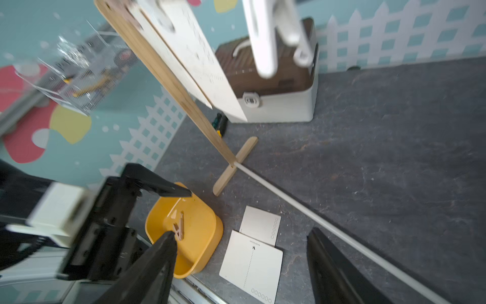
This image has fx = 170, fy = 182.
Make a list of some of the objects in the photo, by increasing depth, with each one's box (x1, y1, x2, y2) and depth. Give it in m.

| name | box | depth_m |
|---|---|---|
| wooden stand | [94, 0, 258, 196] | 0.265 |
| white paper card | [219, 231, 283, 303] | 0.399 |
| white paper card | [239, 206, 281, 246] | 0.439 |
| brown and white toolbox | [215, 18, 319, 123] | 0.456 |
| wire basket | [17, 22, 138, 116] | 0.464 |
| yellow plastic bin | [145, 193, 223, 279] | 0.500 |

